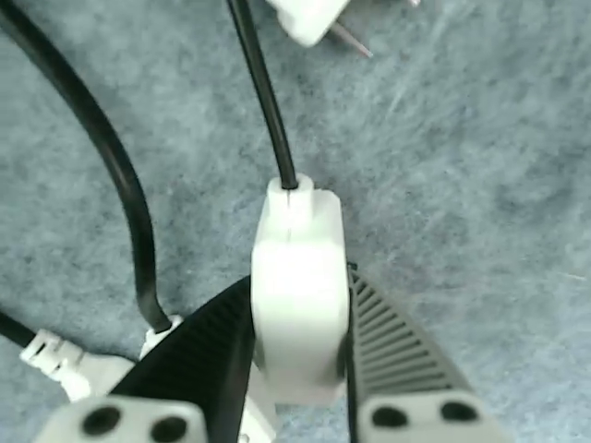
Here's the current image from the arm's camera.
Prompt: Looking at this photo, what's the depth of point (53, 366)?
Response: 12.1 cm

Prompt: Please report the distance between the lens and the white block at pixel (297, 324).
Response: 9.9 cm

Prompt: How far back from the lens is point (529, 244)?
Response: 12.7 cm

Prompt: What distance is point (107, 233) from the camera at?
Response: 10.9 cm

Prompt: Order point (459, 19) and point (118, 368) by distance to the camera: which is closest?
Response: point (459, 19)

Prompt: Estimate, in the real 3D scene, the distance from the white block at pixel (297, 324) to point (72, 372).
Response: 7.2 cm

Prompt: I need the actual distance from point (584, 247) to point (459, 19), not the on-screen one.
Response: 8.8 cm

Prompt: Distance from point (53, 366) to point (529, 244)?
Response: 14.6 cm

